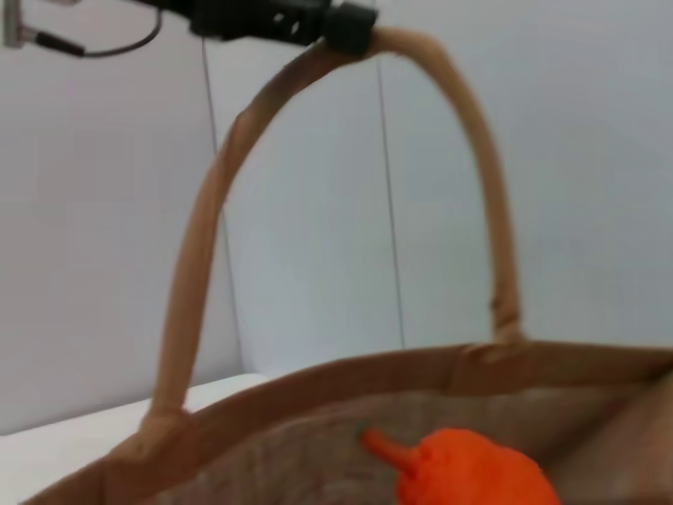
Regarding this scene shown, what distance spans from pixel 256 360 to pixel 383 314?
35.1 centimetres

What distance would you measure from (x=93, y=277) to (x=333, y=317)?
31.7 cm

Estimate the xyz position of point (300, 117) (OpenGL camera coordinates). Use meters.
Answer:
(-0.047, 0.149, -0.694)

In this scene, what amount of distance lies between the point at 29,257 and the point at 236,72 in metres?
0.334

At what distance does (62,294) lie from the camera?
2.566 ft

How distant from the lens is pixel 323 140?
664 mm

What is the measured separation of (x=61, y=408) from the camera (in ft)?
2.598

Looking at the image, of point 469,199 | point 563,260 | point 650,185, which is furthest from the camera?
point 469,199

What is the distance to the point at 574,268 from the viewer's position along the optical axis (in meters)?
0.422

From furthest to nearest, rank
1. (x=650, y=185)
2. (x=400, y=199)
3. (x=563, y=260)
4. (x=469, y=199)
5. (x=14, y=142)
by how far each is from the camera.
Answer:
(x=14, y=142)
(x=400, y=199)
(x=469, y=199)
(x=563, y=260)
(x=650, y=185)

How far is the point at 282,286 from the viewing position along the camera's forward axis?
0.807 m

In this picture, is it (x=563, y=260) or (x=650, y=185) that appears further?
(x=563, y=260)

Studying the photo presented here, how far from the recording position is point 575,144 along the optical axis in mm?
406

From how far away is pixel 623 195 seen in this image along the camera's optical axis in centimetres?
38.3

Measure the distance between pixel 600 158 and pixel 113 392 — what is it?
670 millimetres

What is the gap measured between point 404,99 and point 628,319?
0.260 m

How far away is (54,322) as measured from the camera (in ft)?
2.554

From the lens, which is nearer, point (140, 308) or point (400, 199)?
point (400, 199)

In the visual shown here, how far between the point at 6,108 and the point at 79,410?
1.224 feet

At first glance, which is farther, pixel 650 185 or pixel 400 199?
pixel 400 199

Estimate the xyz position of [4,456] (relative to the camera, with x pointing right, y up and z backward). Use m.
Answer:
(-0.371, -0.222, -0.704)

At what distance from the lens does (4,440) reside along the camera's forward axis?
748mm

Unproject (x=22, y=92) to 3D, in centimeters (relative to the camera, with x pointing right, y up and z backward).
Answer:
(-37.1, 18.7, -74.3)
